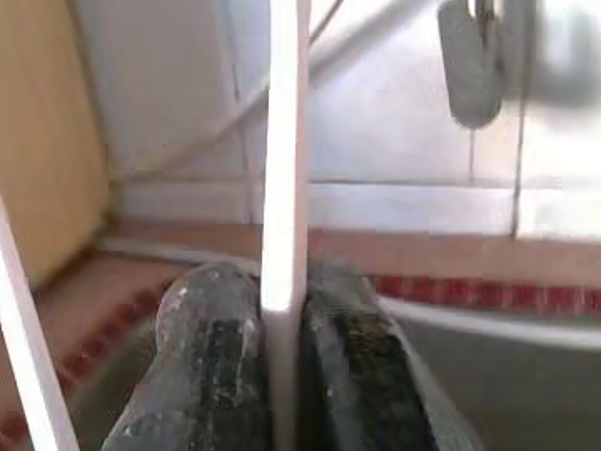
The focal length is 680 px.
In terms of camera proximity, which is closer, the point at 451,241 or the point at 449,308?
the point at 449,308

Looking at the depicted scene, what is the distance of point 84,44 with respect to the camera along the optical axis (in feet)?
1.648

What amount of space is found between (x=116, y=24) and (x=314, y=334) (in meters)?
0.473

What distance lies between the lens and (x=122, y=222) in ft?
1.792

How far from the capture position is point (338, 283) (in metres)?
0.082

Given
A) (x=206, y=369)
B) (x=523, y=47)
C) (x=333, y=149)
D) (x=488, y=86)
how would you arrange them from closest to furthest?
(x=206, y=369), (x=488, y=86), (x=523, y=47), (x=333, y=149)

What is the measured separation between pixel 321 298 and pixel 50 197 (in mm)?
399

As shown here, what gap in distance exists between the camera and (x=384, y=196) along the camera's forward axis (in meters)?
0.489

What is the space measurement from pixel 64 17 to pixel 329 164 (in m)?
0.218

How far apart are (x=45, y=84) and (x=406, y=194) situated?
0.259 meters

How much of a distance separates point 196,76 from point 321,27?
0.337ft

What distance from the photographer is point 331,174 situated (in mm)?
494

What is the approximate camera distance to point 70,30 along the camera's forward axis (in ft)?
1.572

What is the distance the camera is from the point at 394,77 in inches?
17.86

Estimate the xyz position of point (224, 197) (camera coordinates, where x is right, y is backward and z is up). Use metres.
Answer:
(-0.062, -0.525, 0.022)

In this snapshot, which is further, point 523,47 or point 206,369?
point 523,47

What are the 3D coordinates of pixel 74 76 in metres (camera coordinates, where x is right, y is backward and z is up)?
(-0.166, -0.475, 0.109)

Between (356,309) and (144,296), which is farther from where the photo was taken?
(144,296)

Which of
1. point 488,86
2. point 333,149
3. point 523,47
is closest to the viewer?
point 488,86

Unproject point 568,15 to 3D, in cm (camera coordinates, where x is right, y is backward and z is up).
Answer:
(15.3, -41.5, 12.1)

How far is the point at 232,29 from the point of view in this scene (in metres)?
0.470

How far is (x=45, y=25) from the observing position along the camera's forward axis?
17.11 inches

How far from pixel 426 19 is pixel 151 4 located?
0.194m
